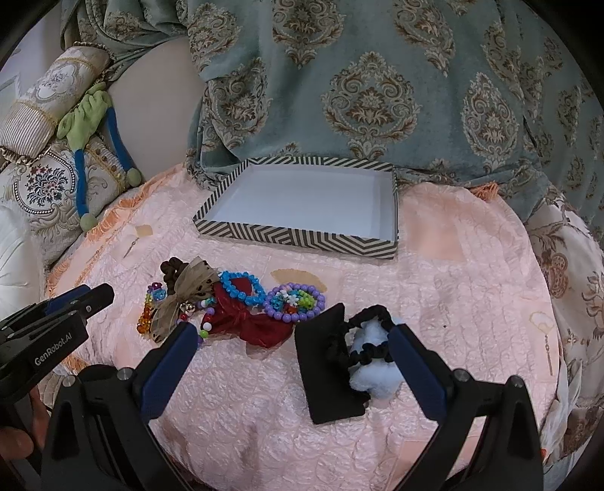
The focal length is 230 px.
[request] Is point (172, 141) less than 460 mm out from the lens? True or false?
[reply] false
[request] Could you work out the distance between point (366, 437) and point (441, 231)?
[reply] approx. 326 mm
[request] Of point (299, 425) and point (401, 349), which lies nearer to the camera?
[reply] point (401, 349)
[request] Need the farther of point (366, 437) and point (441, 231) from the camera.
[reply] point (441, 231)
[request] Please determine whether point (315, 378) is closer to the camera than point (391, 259). True or false?
[reply] true
